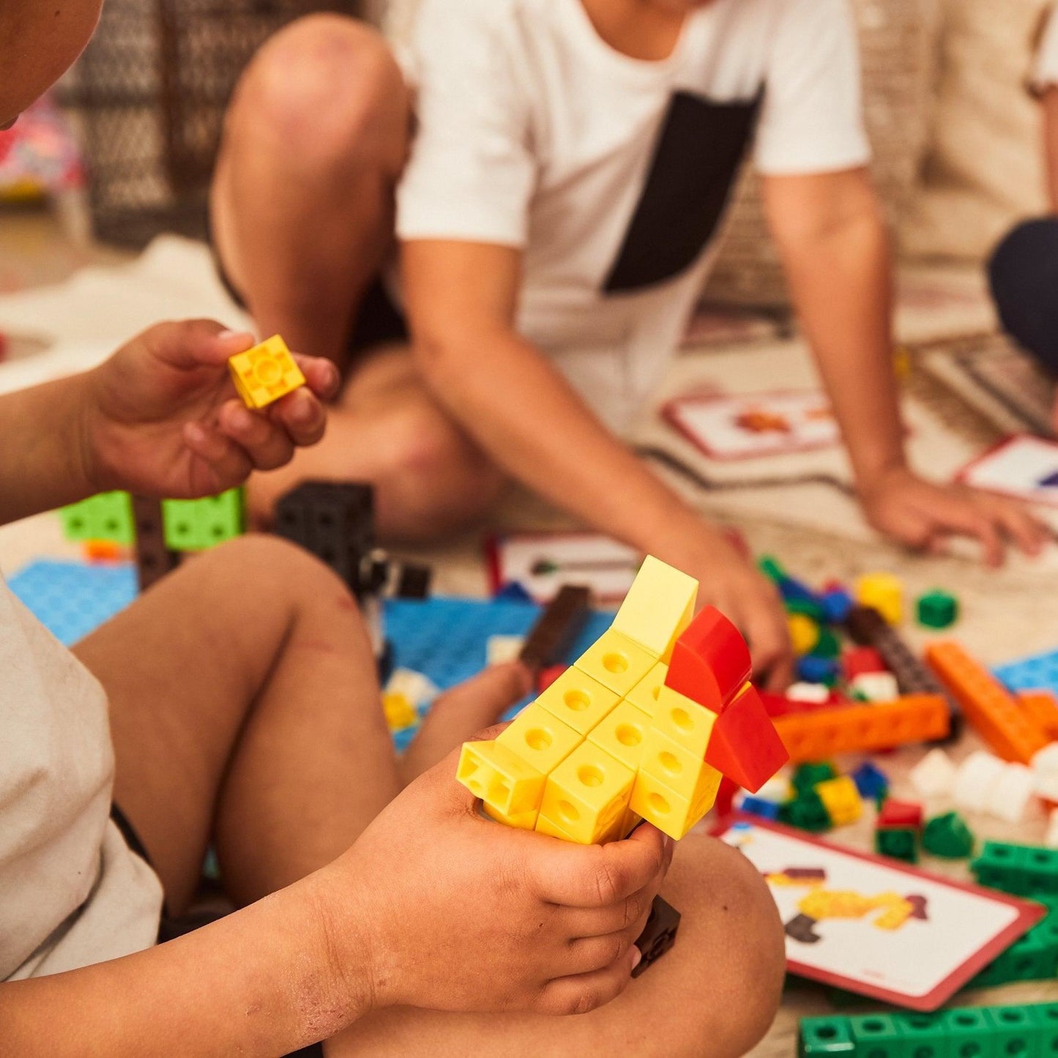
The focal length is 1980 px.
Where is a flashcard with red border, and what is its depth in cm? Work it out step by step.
Pixel: (878, 917)
Edge pixels: (716, 834), (993, 958)
Apparent size = √((993 − 716)² + (958 − 834)²) = 303 px
Actual size ≈ 12.5 cm
Distance from the camera = focal length × actual size ÷ apparent size = 1980 × 12.5 ÷ 303 = 81.7 cm
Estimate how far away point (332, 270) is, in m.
1.148
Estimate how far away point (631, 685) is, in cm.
62.7
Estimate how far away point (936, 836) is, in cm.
87.5
